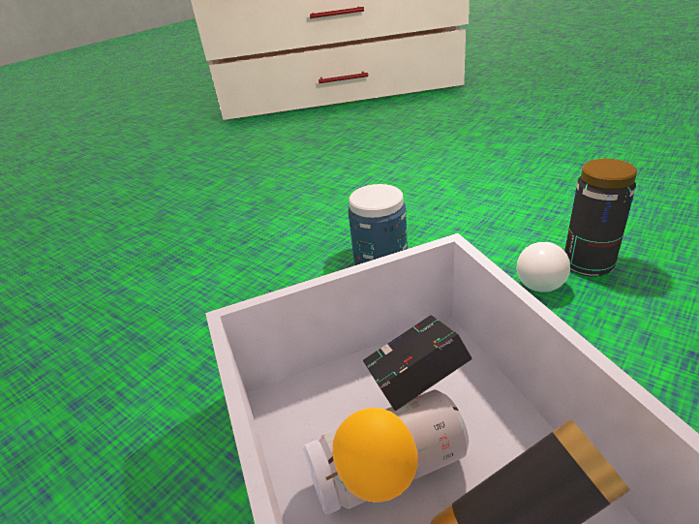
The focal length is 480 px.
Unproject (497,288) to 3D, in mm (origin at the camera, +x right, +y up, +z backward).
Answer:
(153, -27, -501)

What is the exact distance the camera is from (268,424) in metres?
0.518

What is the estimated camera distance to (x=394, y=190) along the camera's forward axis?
702mm

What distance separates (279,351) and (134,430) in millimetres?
182

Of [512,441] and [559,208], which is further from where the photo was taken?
[559,208]

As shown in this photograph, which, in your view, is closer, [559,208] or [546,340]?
[546,340]

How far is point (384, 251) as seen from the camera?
2.291ft

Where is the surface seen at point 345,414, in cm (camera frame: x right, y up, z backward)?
(-0.5, -16.4, -51.9)

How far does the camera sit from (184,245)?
2.818 feet

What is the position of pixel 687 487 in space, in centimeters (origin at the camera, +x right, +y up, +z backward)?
(23.8, -15.9, -33.7)

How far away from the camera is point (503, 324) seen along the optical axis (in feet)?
1.672

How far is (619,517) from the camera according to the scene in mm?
402

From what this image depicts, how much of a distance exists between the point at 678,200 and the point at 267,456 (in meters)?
0.770

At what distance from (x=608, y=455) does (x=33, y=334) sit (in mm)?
736

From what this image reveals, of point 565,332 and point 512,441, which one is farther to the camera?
point 512,441

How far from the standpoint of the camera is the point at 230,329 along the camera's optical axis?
0.506 metres

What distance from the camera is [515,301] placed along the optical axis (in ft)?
1.562

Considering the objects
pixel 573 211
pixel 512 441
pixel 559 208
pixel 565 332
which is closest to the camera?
pixel 565 332

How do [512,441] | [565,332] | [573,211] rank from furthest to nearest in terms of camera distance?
[573,211] > [512,441] > [565,332]

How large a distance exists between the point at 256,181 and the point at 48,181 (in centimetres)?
54.5

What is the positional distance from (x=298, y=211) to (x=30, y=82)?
6.545ft

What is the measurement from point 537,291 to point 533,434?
0.221 m

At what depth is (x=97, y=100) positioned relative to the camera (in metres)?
1.806
